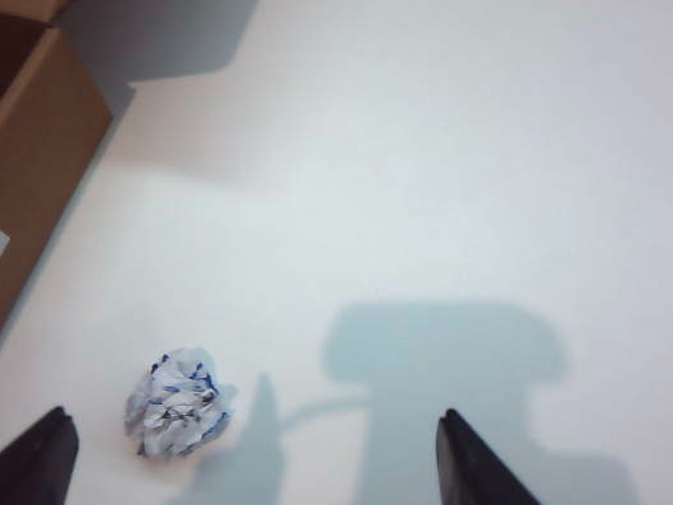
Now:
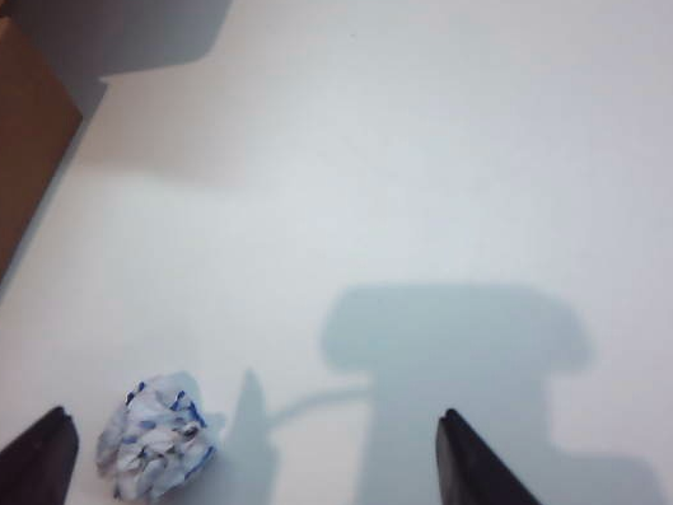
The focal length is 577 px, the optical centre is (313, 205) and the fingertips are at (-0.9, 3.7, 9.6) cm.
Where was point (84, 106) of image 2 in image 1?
[115, 107]
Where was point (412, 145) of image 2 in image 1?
[412, 155]
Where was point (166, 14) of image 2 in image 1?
[190, 26]
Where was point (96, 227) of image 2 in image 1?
[124, 217]
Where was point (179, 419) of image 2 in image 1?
[198, 387]
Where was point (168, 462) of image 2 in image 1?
[188, 423]
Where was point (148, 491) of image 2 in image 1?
[169, 448]
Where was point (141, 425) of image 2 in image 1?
[166, 389]
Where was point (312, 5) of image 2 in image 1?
[325, 20]
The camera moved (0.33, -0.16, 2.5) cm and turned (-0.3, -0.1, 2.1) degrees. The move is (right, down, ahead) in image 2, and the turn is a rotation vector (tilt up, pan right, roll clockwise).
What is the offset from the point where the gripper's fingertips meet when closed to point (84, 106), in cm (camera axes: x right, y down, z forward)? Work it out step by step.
Same point in image 1: (115, 107)
Lens distortion: small
Without the rotation = (115, 107) rotated by (0.3, 0.1, -2.1) degrees = (112, 111)
Disparity in x = 112 − 84 = 28 px
Pixels from centre = 112 − 313 = -201 px
Depth = (focal length × move right − pixels from centre × move ahead) / disparity = (577 × 0.33 − (-201) × 2.5) / 28 = (190.41 − (-502.5)) / 28 = 692.91 / 28 = 24.7 cm
Right of the camera = (x − centre x) × depth / focal length = (84 − 313) × 24.7 / 577 = -9.8 cm
Down from the camera = (y − centre y) × depth / focal length = (106 − 205) × 24.7 / 577 = -4.2 cm
Offset = (right, down, depth) − fingertips = (-9.8, -4.2, 24.7) − (-0.9, 3.7, 9.6) = (-8.9, -7.9, 15.1) cm
Between the fingers? no
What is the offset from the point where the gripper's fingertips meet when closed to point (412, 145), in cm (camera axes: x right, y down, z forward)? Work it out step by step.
Same point in image 1: (412, 155)
Lens distortion: small
Without the rotation = (412, 155) rotated by (0.3, 0.1, -2.1) degrees = (411, 148)
Disparity in y = 148 − 145 = 3 px, too small to triangulate
Depth by eye ≈ 23.0 cm
Right of the camera = (x − centre x) × depth / focal length = (412 − 313) × 23.0 / 577 = 3.9 cm
Down from the camera = (y − centre y) × depth / focal length = (145 − 205) × 23.0 / 577 = -2.4 cm
Offset = (right, down, depth) − fingertips = (3.9, -2.4, 23.0) − (-0.9, 3.7, 9.6) = (4.8, -6.1, 13.4) cm
Between the fingers? no
